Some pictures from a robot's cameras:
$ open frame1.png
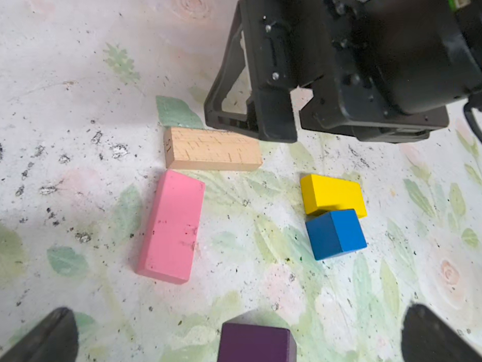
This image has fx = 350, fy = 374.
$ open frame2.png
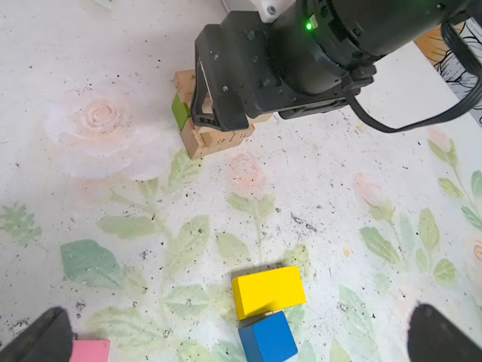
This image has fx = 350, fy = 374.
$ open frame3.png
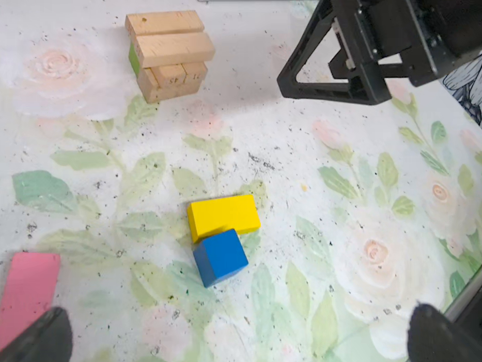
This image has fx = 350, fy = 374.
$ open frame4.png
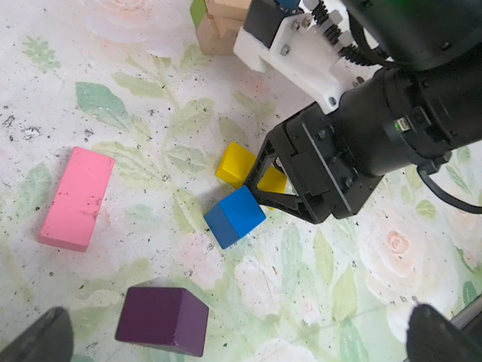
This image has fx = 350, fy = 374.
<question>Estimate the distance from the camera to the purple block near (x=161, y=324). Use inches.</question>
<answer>8.7 inches</answer>
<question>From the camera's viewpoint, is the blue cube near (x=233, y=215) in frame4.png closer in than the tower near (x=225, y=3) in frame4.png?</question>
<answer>yes</answer>
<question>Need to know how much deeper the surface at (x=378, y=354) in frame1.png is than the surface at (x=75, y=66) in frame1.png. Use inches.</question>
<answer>2.2 inches</answer>
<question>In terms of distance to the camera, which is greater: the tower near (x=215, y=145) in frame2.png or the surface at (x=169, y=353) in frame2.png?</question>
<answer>the tower near (x=215, y=145) in frame2.png</answer>
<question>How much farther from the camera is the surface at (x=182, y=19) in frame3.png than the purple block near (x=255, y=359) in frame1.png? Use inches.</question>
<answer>4.8 inches</answer>
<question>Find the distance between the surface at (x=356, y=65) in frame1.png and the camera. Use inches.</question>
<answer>5.7 inches</answer>
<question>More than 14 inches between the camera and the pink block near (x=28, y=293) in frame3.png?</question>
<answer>no</answer>
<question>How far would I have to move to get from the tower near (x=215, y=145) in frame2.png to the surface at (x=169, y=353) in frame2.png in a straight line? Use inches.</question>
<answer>6.3 inches</answer>
